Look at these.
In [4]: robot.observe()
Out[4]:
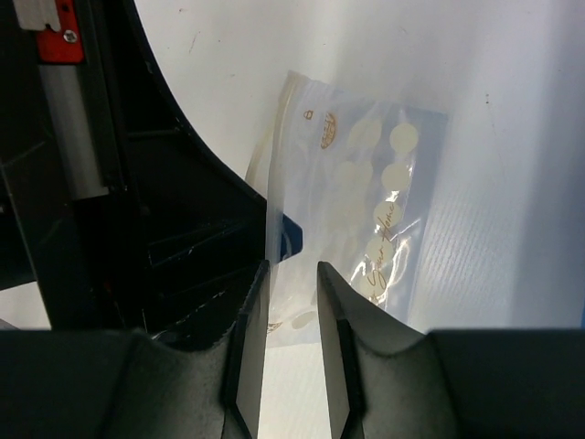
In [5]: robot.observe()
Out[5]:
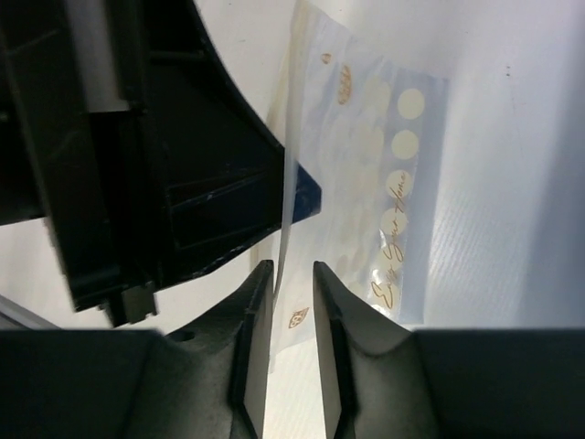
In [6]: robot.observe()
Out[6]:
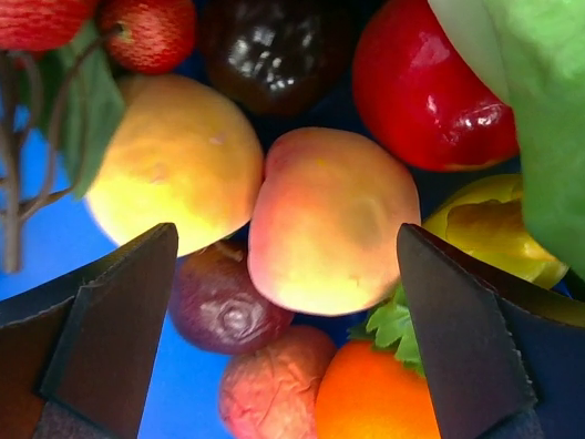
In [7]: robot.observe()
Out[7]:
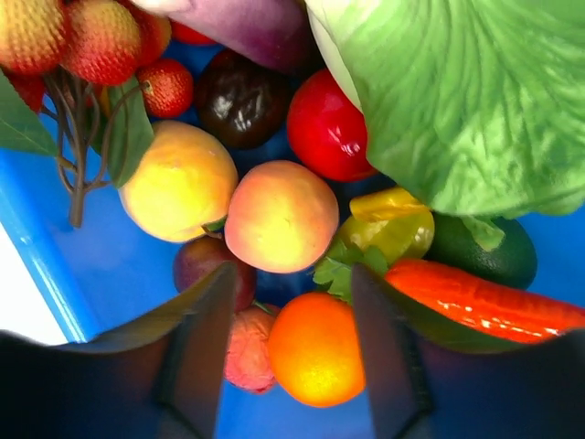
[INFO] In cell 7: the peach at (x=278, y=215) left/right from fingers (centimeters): left 0.8
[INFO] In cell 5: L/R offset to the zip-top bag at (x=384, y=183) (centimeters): right 6.4
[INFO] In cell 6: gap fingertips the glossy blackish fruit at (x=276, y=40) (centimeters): 7.1
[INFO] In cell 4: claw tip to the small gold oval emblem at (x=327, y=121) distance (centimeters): 14.7
